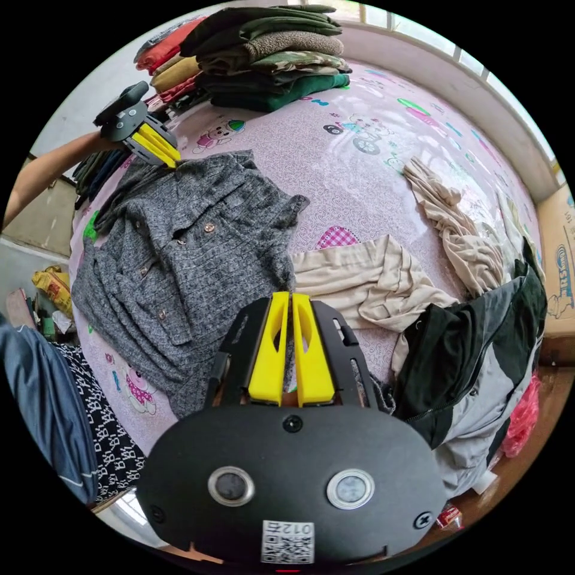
Operator: How far does the camera sit from point x=316, y=288?
Robot: 24.0 centimetres
Operator: Which one is more in the foreground, point x=335, y=178 or point x=320, y=369?
Robot: point x=320, y=369
Operator: In three-dimensional space, how far apart are point x=316, y=288 and point x=320, y=369?
Robot: 17.8 centimetres
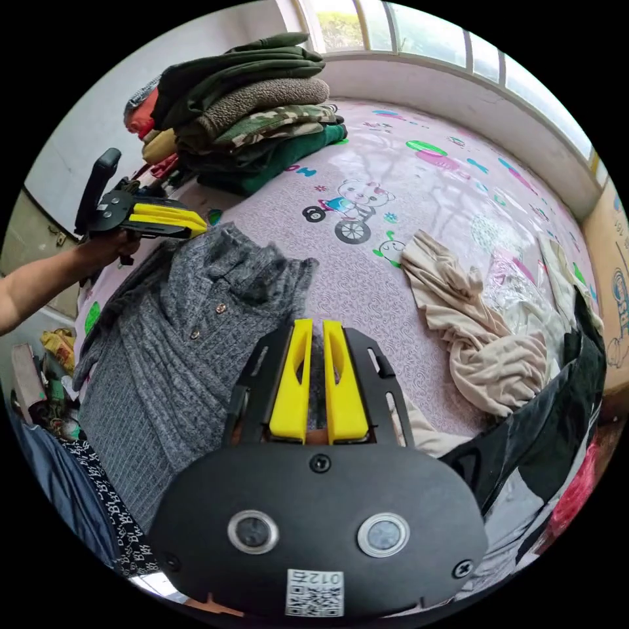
Operator: How far does the camera sit from point x=366, y=306?
Robot: 26.6 centimetres
Operator: Which one is more in the foreground, point x=414, y=240 or point x=276, y=227?
Robot: point x=414, y=240
Operator: In three-dimensional space, how far apart are point x=345, y=484 and point x=316, y=299?
Robot: 25.2 centimetres
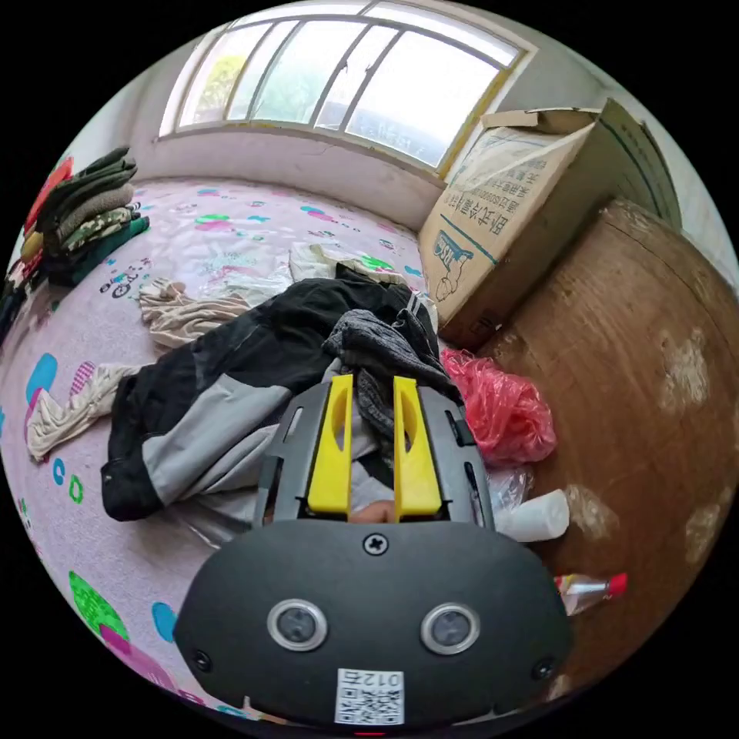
Operator: How far does the camera sit from point x=452, y=476?
Robot: 6.6 centimetres
Operator: Which one is more in the foreground, point x=222, y=335 or point x=446, y=534?
Robot: point x=446, y=534
Operator: In three-dimensional space, how far apart are point x=252, y=315 and point x=239, y=337?
Robot: 4.7 centimetres
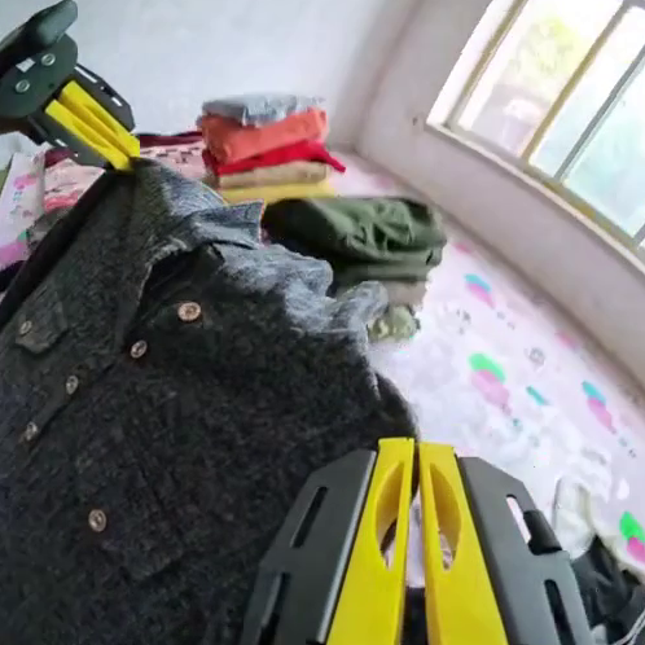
Operator: How far does the camera sit from point x=213, y=169?
Robot: 110.2 centimetres
Operator: Which one is more in the foreground, point x=328, y=228 or point x=327, y=514?
Robot: point x=327, y=514
Operator: In three-dimensional space, how far apart are point x=319, y=553 and point x=327, y=514?
Robot: 1.2 centimetres
